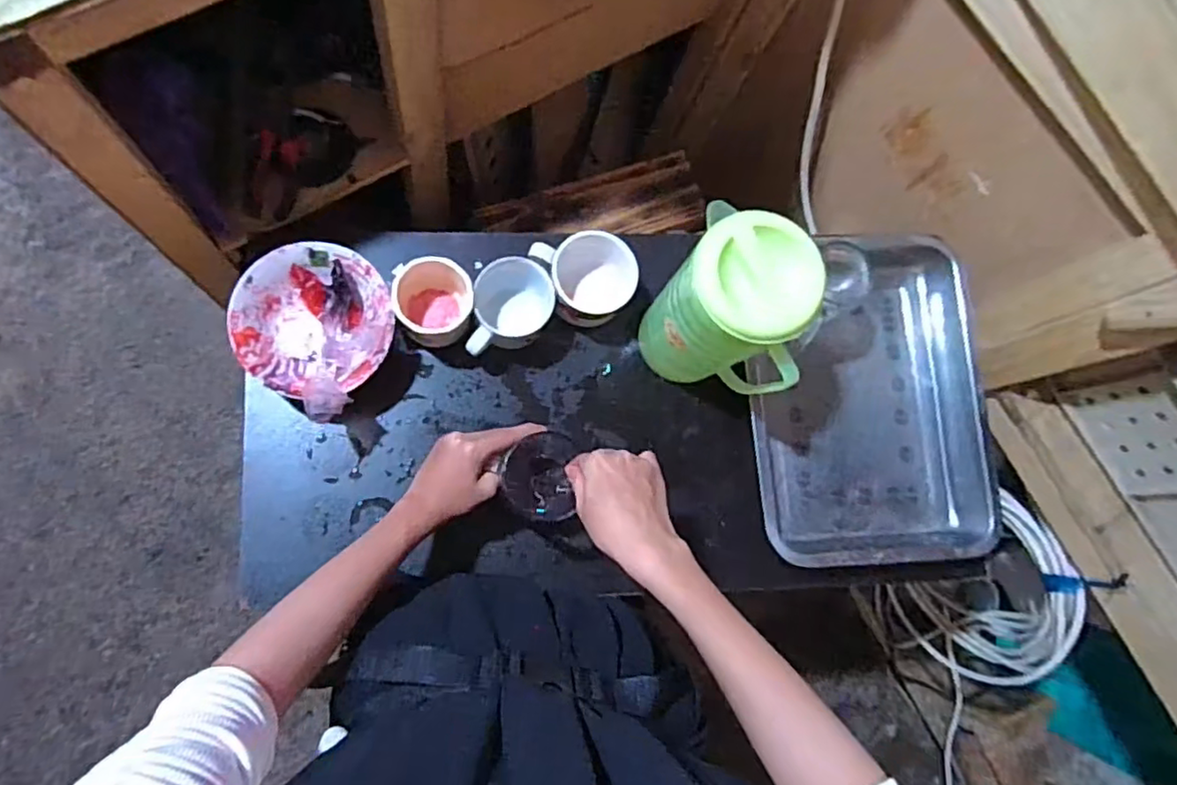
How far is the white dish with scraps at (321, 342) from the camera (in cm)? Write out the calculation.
Endpoints: (245, 270), (379, 367)
Physical span ≈ 16.3 cm
Span in pixels = √((379 − 245)² + (367 − 270)²) = 165 px
Focal length ≈ 640 px
Depth = focal length × physical span ÷ span in pixels = 640 × 16.3 ÷ 165 = 63.2 cm
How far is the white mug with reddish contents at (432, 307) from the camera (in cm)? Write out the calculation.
Endpoints: (431, 256), (431, 348)
Physical span ≈ 9.3 cm
Span in pixels = 348 − 256 = 92 px
Depth = focal length × physical span ÷ span in pixels = 640 × 9.3 ÷ 92 = 64.7 cm
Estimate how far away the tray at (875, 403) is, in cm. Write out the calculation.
Endpoints: (875, 236), (875, 566)
Physical span ≈ 35.7 cm
Span in pixels = 566 − 236 = 330 px
Depth = focal length × physical span ÷ span in pixels = 640 × 35.7 ÷ 330 = 69.2 cm
